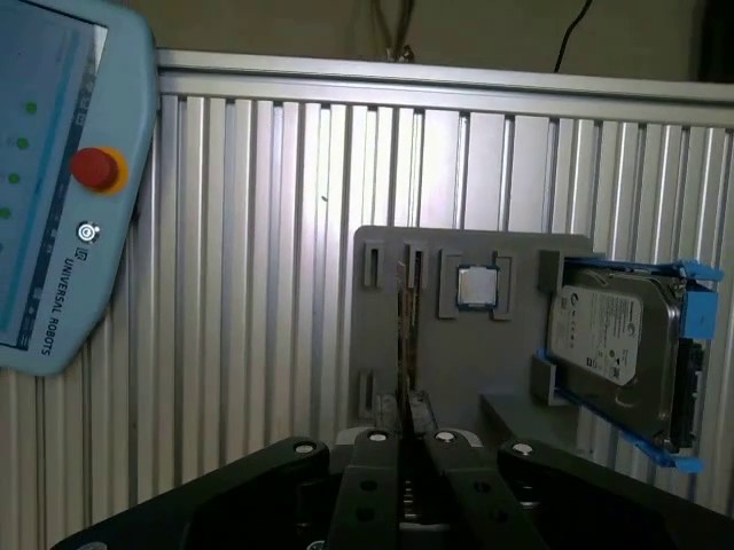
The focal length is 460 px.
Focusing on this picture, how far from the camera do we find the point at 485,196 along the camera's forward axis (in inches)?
15.41

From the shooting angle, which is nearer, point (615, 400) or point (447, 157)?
point (615, 400)

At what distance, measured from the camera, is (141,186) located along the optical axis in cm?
37.8

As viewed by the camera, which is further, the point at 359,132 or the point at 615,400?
the point at 359,132

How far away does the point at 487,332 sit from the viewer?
0.393m

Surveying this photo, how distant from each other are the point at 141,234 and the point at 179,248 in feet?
0.107

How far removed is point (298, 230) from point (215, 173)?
0.085 metres

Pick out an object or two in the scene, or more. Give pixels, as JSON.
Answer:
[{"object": "ram", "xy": [403, 315]}]

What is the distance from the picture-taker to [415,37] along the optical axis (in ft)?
3.459

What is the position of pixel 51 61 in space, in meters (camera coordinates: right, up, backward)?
(-0.239, 0.165, -0.338)

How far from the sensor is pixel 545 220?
39.6cm

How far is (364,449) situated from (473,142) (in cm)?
33.3

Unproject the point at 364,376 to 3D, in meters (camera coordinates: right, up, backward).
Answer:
(-0.003, -0.082, -0.385)

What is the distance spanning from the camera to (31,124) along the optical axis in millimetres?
342

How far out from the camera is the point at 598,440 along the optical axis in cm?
41.5

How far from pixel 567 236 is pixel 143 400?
0.396 metres

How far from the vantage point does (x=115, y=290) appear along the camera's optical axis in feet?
1.264

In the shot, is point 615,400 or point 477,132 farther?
point 477,132
